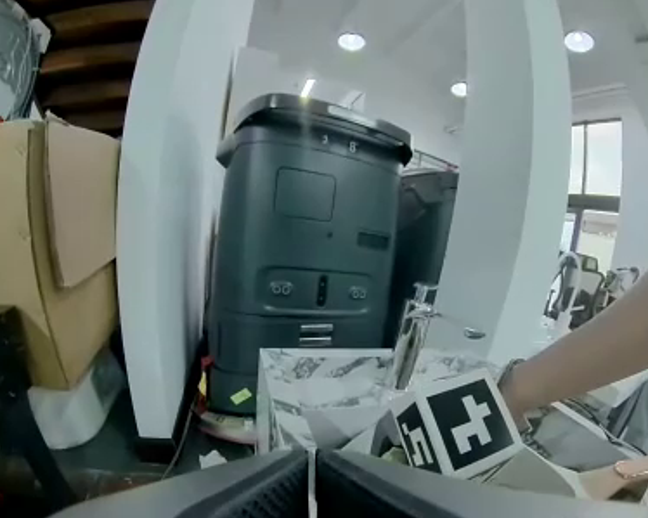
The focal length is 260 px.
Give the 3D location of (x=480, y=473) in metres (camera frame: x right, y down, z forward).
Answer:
(0.106, 0.132, 0.119)

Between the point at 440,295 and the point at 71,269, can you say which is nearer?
the point at 71,269

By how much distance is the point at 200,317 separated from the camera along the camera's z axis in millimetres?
1195

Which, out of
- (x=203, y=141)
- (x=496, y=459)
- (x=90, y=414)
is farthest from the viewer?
(x=203, y=141)

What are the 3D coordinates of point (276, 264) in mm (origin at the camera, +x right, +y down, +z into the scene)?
(-129, 12, 712)

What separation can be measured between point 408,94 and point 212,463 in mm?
5528

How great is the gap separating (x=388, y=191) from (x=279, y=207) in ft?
1.15

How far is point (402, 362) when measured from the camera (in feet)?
1.28

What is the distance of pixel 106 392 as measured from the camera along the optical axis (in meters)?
0.73

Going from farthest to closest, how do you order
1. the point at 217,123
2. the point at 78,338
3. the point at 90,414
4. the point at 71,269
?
the point at 217,123 → the point at 90,414 → the point at 78,338 → the point at 71,269

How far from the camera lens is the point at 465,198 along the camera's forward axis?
76.2cm

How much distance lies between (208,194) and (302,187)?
0.85 metres

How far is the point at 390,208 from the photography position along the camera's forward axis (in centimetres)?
84.3

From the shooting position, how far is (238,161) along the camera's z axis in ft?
2.32

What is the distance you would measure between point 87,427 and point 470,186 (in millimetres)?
1440

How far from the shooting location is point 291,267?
2.376ft

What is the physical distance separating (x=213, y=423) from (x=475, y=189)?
107.5cm

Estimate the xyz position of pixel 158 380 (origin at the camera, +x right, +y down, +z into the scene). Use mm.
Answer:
(-431, 296, 553)

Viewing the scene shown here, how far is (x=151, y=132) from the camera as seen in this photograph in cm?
50.8

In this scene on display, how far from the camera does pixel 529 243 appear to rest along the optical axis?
1.891ft

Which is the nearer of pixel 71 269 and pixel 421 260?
pixel 71 269

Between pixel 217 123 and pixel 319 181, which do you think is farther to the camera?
pixel 217 123

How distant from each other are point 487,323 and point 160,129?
90.6 centimetres
